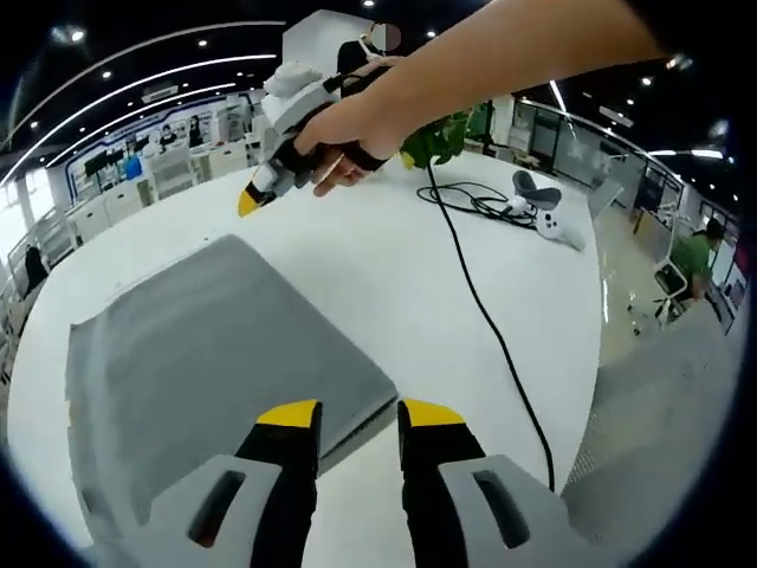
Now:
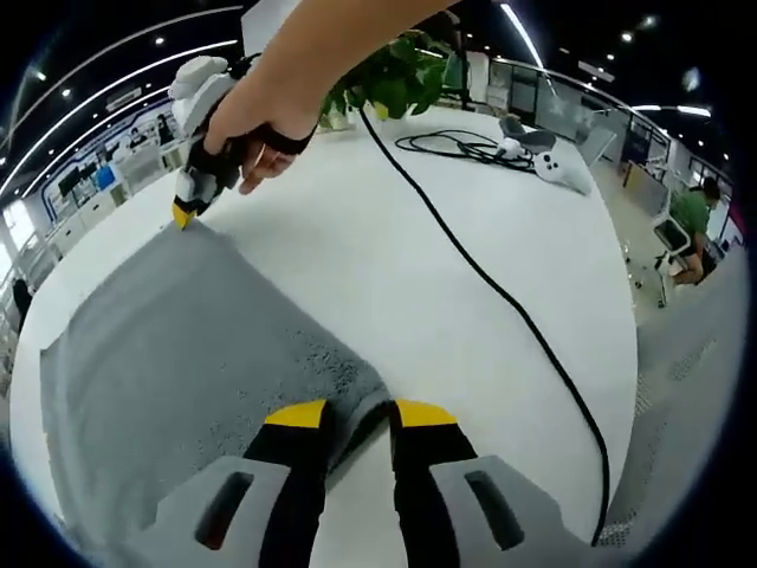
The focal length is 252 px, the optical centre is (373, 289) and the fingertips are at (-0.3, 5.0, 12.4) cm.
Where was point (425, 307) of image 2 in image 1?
[432, 338]
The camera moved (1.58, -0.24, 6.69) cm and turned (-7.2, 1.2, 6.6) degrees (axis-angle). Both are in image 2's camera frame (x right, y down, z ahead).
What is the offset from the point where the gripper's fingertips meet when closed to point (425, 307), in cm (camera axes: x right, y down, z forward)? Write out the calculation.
In image 1: (432, 338)
Lens distortion: small
Corrected for the turn = (432, 338) rotated by (7.2, -1.2, -6.6) degrees = (429, 299)
Parallax in y = 299 - 307 = -8 px, too small to triangulate
Depth ≈ 17.4 cm
Right of the camera = (x - centre x) · depth / focal length = (425 - 373) · 17.4 / 252 = 3.6 cm
Down from the camera = (y - centre y) · depth / focal length = (307 - 289) · 17.4 / 252 = 1.2 cm
Offset = (right, down, depth) - fingertips = (3.6, 1.2, 17.4) - (-0.3, 5.0, 12.4) = (3.9, -3.8, 5.0) cm
Between the fingers? no
